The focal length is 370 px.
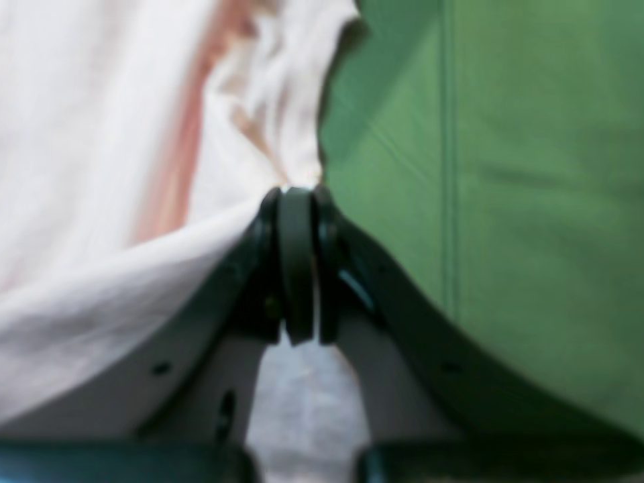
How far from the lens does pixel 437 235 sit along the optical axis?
0.198 m

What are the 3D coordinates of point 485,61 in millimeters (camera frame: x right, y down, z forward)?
(96, -106, 219)

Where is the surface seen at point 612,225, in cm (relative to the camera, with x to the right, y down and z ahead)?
(15.3, -0.9, 19.8)

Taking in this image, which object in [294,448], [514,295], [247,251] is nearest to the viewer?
[247,251]

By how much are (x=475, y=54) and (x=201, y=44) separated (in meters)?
0.164

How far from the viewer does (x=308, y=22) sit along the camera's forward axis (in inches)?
8.89

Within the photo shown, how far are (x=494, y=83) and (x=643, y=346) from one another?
15.9 centimetres

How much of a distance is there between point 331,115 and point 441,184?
0.073 m

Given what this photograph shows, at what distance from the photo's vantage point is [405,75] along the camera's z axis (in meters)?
0.218

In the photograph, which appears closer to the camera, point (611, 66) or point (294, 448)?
point (294, 448)

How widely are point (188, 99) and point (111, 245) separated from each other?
93 millimetres

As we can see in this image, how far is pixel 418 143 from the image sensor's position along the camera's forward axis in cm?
20.9

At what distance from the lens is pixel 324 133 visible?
0.209m

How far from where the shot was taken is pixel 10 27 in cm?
21.4

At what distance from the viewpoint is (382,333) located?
71 mm

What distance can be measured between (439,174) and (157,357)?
0.181 meters

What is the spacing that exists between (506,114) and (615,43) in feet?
0.257

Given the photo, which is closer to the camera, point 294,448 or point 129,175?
point 294,448

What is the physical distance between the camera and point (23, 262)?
184mm

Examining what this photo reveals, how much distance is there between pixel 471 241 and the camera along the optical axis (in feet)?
0.649

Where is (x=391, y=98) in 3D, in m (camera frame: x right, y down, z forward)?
(0.040, -0.083, 0.215)

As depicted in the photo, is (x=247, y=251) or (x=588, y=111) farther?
(x=588, y=111)

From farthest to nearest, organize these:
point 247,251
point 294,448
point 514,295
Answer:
point 514,295, point 294,448, point 247,251
